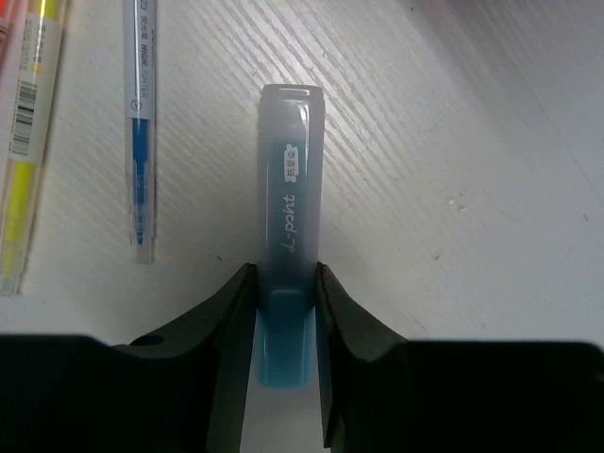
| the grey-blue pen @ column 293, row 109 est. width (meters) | 0.023 |
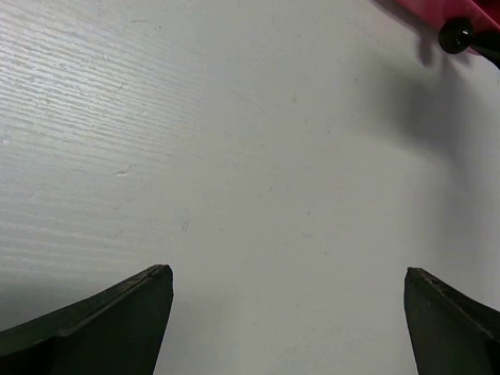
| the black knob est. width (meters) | 0.030 |
